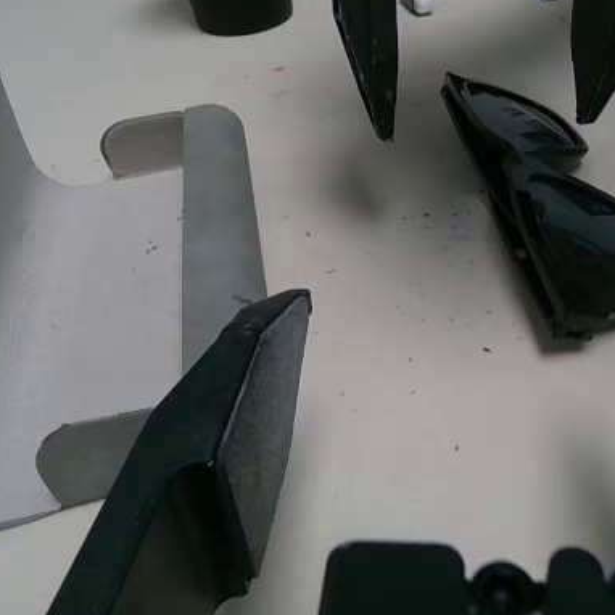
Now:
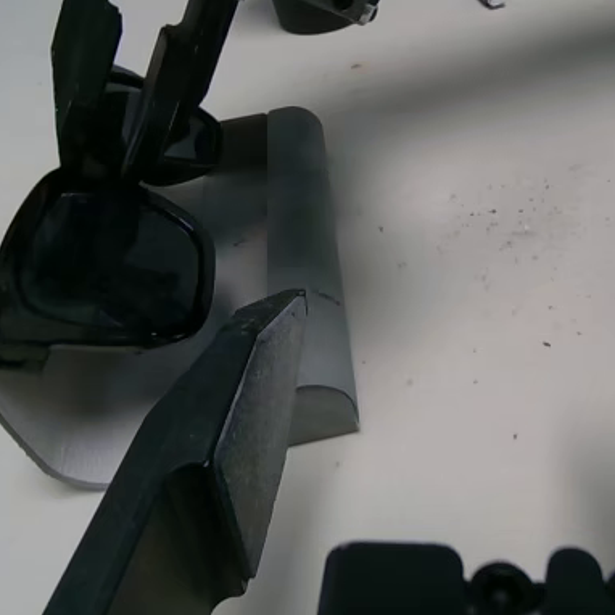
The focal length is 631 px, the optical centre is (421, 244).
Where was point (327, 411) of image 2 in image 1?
hidden
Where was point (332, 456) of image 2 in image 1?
hidden
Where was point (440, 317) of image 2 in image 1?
[374, 326]
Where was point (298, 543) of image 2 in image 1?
hidden
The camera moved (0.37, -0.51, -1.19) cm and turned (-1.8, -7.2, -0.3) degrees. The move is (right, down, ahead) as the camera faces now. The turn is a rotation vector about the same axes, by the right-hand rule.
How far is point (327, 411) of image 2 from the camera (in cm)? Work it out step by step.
In image 1: hidden, so can't triangulate
Depth ≈ 17.2 cm
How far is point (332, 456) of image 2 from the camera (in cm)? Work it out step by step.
In image 1: hidden, so can't triangulate
Depth ≈ 17.5 cm
